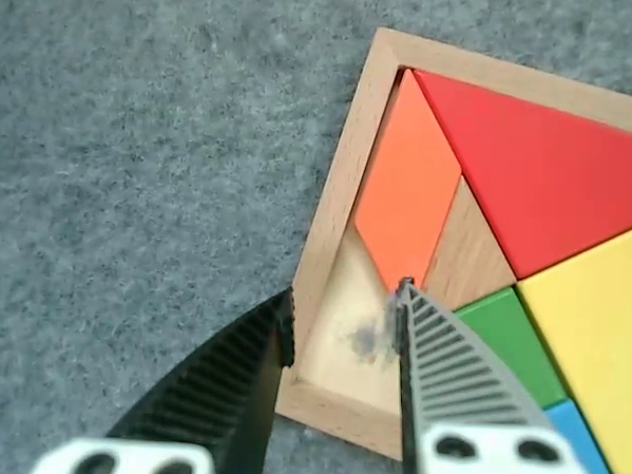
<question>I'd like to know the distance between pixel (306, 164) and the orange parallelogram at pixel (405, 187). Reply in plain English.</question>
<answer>Measured point to point, pixel (306, 164) and the orange parallelogram at pixel (405, 187) are 3.3 centimeters apart.</answer>
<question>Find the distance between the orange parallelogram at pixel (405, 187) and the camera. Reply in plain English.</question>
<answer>The orange parallelogram at pixel (405, 187) lies at roughly 13.9 centimeters from the camera.</answer>
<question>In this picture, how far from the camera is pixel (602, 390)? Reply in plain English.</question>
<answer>Relative to the camera, pixel (602, 390) sits at a depth of 13.0 centimeters.</answer>
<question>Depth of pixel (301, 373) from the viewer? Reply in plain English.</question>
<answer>In this image, the depth of pixel (301, 373) is roughly 14.7 centimeters.</answer>
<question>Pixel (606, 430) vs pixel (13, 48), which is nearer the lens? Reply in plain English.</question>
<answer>From the camera's viewpoint, the closer of pixel (606, 430) and pixel (13, 48) is pixel (606, 430).</answer>
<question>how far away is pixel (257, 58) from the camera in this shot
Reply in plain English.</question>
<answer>Along the camera's viewing axis, pixel (257, 58) is 15.4 centimeters out.</answer>
